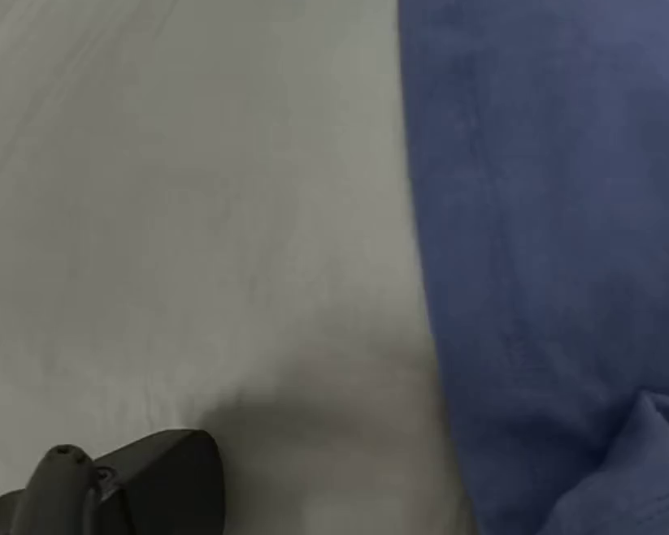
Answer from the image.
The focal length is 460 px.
Is it the spot at pixel (666, 270) or the spot at pixel (347, 322) that's farther from the camera?
the spot at pixel (666, 270)
Which is the far one, the spot at pixel (600, 94) or the spot at pixel (462, 66)?
the spot at pixel (600, 94)
Camera distance of the spot at pixel (525, 96)?
121 mm
